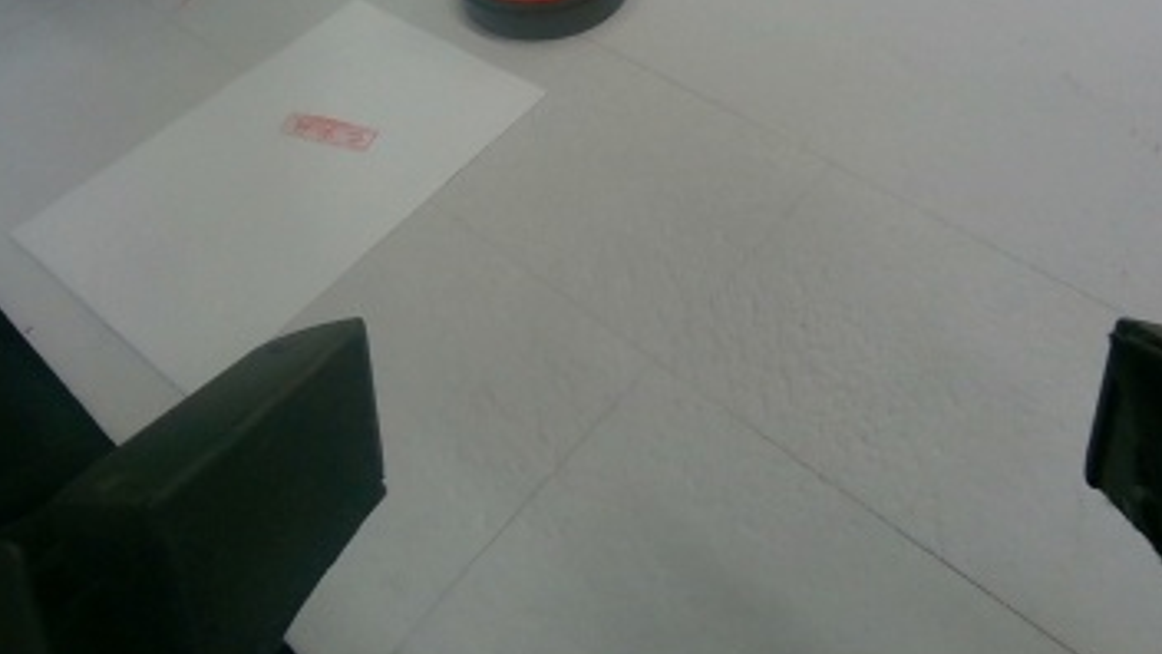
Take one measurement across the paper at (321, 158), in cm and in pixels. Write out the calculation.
Real span ≈ 14.6 cm
Opposite edges: (99, 314), (466, 57)
Span in the image = sqrt((466 - 99)^2 + (314 - 57)^2) = 448 px
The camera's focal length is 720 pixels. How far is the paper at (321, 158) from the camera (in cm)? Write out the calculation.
Distance from the camera = focal length * real span / span in the image = 720 * 14.6 / 448 = 23.5 cm
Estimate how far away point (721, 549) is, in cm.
17.1
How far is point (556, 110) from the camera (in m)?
0.254
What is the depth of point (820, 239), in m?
0.220
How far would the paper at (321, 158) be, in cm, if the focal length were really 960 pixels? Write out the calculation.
Distance from the camera = focal length * real span / span in the image = 960 * 14.6 / 448 = 31.3 cm
